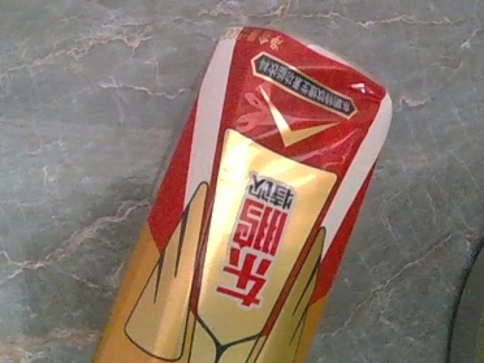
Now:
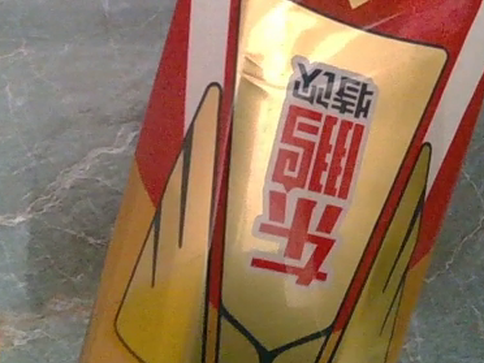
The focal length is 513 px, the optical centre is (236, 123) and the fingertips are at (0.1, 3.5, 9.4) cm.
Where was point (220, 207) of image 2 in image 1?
[201, 254]
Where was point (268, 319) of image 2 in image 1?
[223, 325]
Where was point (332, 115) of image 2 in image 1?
[269, 206]
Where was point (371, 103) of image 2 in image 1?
[292, 201]
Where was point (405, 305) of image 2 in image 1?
[307, 330]
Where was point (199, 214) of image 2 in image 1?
[188, 257]
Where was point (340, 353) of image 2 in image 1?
[264, 351]
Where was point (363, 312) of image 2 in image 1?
[279, 327]
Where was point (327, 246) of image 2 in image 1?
[261, 283]
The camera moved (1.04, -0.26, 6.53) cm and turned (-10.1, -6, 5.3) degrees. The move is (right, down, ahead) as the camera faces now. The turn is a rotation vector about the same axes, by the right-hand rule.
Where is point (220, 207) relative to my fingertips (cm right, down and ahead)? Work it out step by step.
Match in image 1: (201, 254)
Lens distortion: small
Without the rotation = (201, 254) rotated by (10.1, 6, -5.3) degrees = (263, 161)
Parallax in y = 161 − 207 = -46 px
Pixels from centre = 161 − 123 = 38 px
Depth = (focal length × move down − pixels from centre × move ahead) ÷ parallax = (513 × (-0.26) − 38 × 6.53) ÷ (-46) = (-133.38 − 248.14) ÷ (-46) = -381.52 ÷ (-46) = 8.3 cm
Right of the camera = (x − centre x) × depth ÷ focal length = (220 − 236) × 8.3 ÷ 513 = -0.3 cm
Down from the camera = (y − centre y) × depth ÷ focal length = (207 − 123) × 8.3 ÷ 513 = 1.4 cm
Offset = (right, down, depth) − fingertips = (-0.3, 1.4, 8.3) − (0.1, 3.5, 9.4) = (-0.4, -2.1, -1.1) cm
If I closed now, would that point be between the fingertips? no
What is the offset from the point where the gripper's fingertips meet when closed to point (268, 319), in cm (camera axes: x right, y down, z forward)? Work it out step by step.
Match in image 1: (223, 325)
Lens distortion: small
Without the rotation = (223, 325) rotated by (10.1, 6, -5.3) degrees = (290, 225)
Parallax in y = 225 − 319 = -94 px
Pixels from centre = 225 − 123 = 102 px
Depth = (focal length × move down − pixels from centre × move ahead) ÷ parallax = (513 × (-0.26) − 102 × 6.53) ÷ (-94) = (-133.38 − 666.06) ÷ (-94) = -799.44 ÷ (-94) = 8.5 cm
Right of the camera = (x − centre x) × depth ÷ focal length = (268 − 236) × 8.5 ÷ 513 = 0.5 cm
Down from the camera = (y − centre y) × depth ÷ focal length = (319 − 123) × 8.5 ÷ 513 = 3.2 cm
Offset = (right, down, depth) − fingertips = (0.5, 3.2, 8.5) − (0.1, 3.5, 9.4) = (0.4, -0.3, -0.9) cm
If I closed now, would that point be between the fingertips? yes
